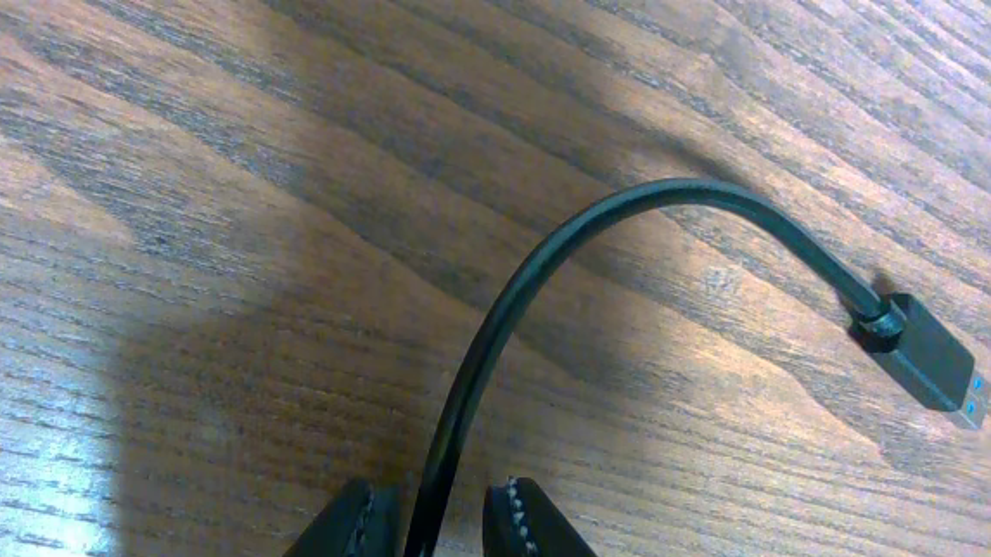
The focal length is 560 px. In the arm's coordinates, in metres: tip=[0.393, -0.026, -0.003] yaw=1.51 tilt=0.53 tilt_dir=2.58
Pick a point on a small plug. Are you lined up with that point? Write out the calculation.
Small plug: pixel (905, 338)
Where the gripper would land: (431, 503)
Gap right in the image ≈ 0.105 m
Gap up in the image ≈ 0.029 m
Image right, in the arm's axes = (cos(yaw), sin(yaw)) = (cos(1.51), sin(1.51)) = (0.061, 0.998)
Image up, in the arm's axes = (-sin(yaw), cos(yaw)) = (-0.998, 0.061)
Move = gap right * image right + gap up * image up = 0.105 * (0.061, 0.998) + 0.029 * (-0.998, 0.061) = (-0.023, 0.107) m
Goal = tip + move = (0.393, -0.026) + (-0.023, 0.107) = (0.370, 0.081) m
Distance to move = sqrt((-0.023)^2 + 0.107^2) = 0.109 m
Lined up (within 0.02 m)? 0.109 >= 0.02, so no
